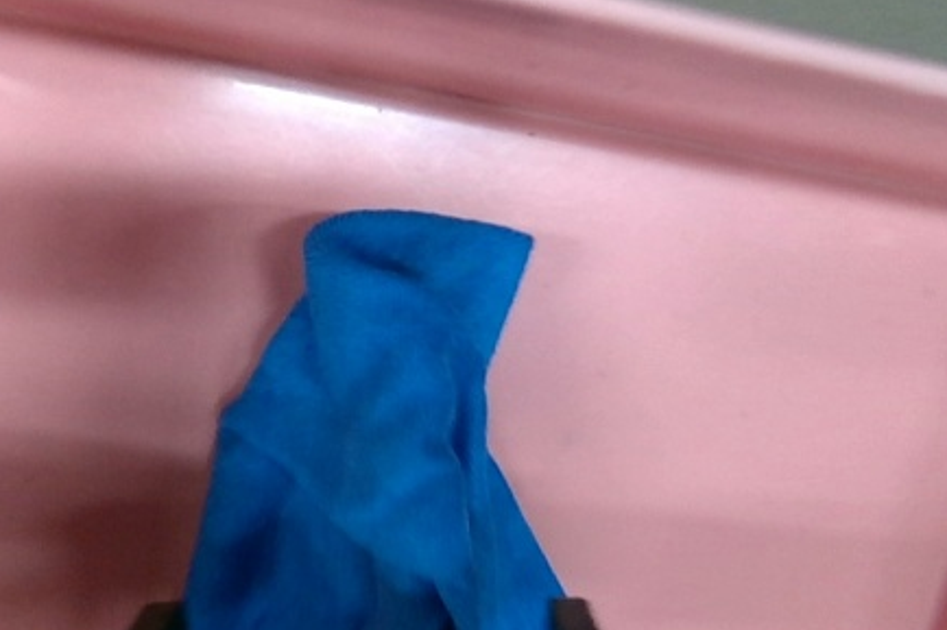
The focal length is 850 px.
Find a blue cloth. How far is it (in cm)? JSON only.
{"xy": [369, 578], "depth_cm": 18.6}
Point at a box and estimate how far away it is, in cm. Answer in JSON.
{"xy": [46, 114], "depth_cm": 19.8}
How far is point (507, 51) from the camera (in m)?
0.154
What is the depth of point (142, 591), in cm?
22.8
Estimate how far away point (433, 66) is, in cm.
18.5
